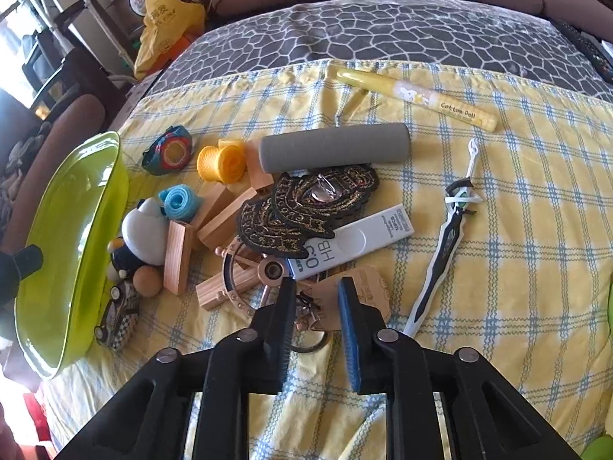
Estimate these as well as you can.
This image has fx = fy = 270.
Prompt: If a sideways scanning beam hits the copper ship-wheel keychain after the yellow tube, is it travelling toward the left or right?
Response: left

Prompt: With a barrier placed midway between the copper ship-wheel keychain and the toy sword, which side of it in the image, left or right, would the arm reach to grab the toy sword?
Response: right

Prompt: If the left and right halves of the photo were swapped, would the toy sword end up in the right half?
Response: no

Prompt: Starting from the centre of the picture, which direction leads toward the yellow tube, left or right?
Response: right

